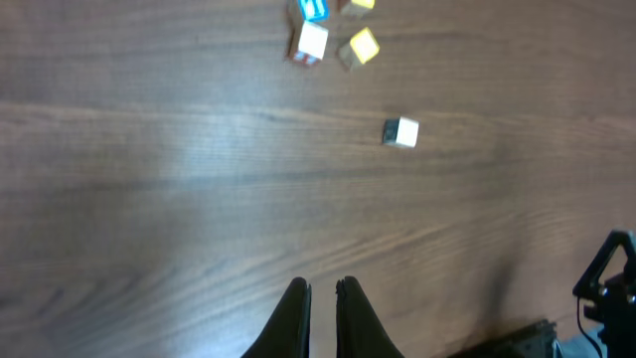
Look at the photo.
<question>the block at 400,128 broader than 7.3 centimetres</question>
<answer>Nope</answer>
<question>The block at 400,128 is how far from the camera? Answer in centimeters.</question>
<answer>39.6 centimetres</answer>
